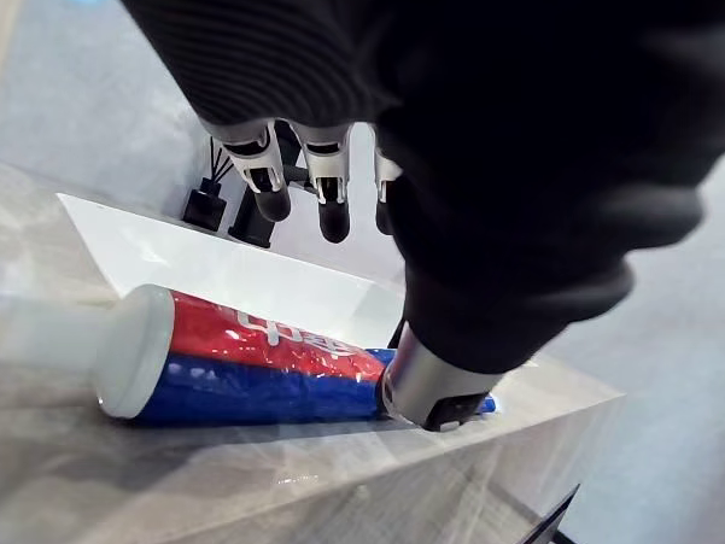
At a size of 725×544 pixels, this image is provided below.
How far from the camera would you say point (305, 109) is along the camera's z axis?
82 millimetres

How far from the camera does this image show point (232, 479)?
84mm

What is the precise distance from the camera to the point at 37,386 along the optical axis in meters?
0.09

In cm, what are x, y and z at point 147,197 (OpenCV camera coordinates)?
(-27.4, -9.5, 48.3)

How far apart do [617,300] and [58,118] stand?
1.686 feet

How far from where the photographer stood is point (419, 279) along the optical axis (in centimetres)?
7.5

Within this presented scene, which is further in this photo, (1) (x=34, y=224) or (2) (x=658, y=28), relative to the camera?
(1) (x=34, y=224)

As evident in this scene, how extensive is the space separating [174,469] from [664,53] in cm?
11.1

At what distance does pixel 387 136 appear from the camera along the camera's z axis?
67mm

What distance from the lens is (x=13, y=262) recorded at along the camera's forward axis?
0.15 meters

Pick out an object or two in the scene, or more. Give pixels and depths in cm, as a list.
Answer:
- white cap (132, 350): 10.0 cm

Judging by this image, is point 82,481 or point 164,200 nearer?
point 82,481

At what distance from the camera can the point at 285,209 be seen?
15.1 cm

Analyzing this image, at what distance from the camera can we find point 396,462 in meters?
0.12

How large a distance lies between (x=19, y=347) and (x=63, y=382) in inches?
0.54

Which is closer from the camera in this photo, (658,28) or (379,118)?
(658,28)

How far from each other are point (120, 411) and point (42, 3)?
46.4 cm

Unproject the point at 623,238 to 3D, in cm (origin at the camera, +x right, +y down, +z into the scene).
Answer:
(4.6, -0.6, 6.2)
